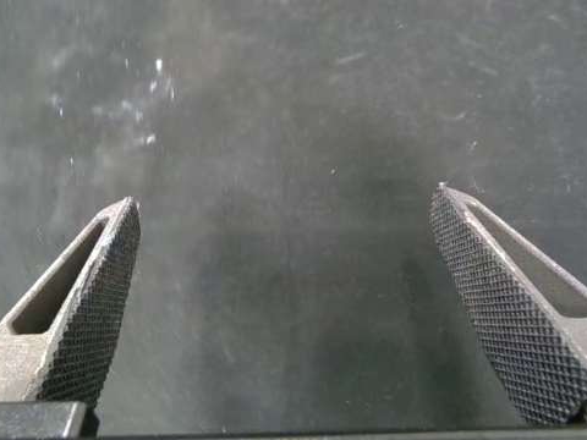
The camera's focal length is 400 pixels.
What is the depth value of the surface at (174, 121)?
Somewhere near 0.224 metres.

What is the depth value of the surface at (350, 406)?
Somewhere near 0.173 metres.

What is the depth value of the surface at (401, 289)?
Somewhere near 0.194 metres.

What is the depth value of the surface at (498, 171)?
Somewhere near 0.224 metres.

What is the depth value of the surface at (454, 21)?
Somewhere near 0.266 metres.

What is the depth value of the surface at (228, 324)?
Somewhere near 0.180 metres.

If you measured straight from the surface at (228, 324) to the surface at (354, 389) with a ruler, what would you get?
Just about 0.062 metres.

is the camera less than 0.14 metres away from the surface at (354, 389)
Answer yes or no.
No.

